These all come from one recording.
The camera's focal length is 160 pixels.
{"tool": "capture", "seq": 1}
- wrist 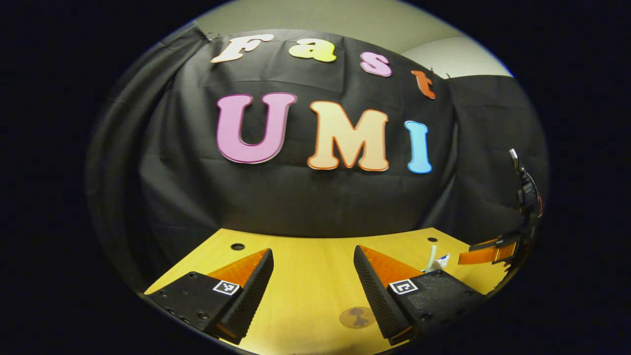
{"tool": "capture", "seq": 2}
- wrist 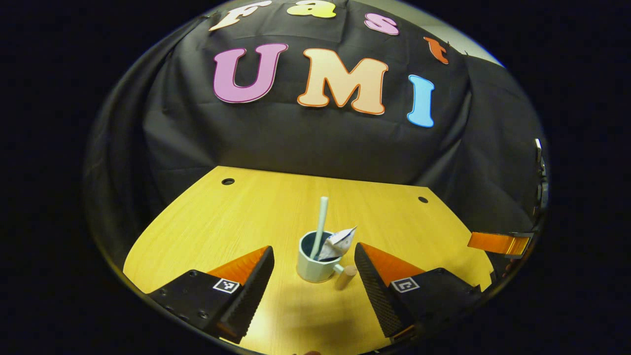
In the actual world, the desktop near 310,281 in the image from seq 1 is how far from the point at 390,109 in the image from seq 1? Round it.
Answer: about 83 cm
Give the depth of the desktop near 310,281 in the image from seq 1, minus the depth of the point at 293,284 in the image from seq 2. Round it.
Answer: 11 cm
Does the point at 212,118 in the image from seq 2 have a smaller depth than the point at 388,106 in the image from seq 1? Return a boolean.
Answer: true
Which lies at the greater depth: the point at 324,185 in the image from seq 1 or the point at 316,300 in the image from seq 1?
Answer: the point at 324,185 in the image from seq 1
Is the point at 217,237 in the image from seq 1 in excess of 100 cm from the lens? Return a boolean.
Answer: false
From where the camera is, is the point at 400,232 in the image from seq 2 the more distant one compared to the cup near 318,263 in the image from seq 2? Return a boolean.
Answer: true
